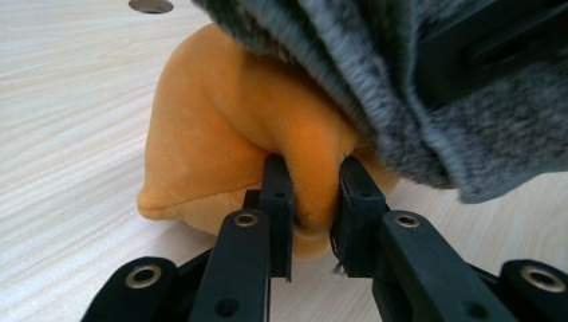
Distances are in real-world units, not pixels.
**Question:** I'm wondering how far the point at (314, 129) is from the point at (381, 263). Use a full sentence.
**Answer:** The distance separating the point at (381, 263) and the point at (314, 129) is roughly 3.8 centimeters.

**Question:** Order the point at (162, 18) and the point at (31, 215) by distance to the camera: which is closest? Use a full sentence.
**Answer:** Looking at the point at (162, 18) and the point at (31, 215), the camera sits closer to the point at (31, 215).

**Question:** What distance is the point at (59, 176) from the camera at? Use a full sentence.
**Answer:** Looking through the camera, the point at (59, 176) is about 17.2 centimeters away.

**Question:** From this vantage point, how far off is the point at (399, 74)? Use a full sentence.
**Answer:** From where the picture was taken, the point at (399, 74) is about 7.2 centimeters away.

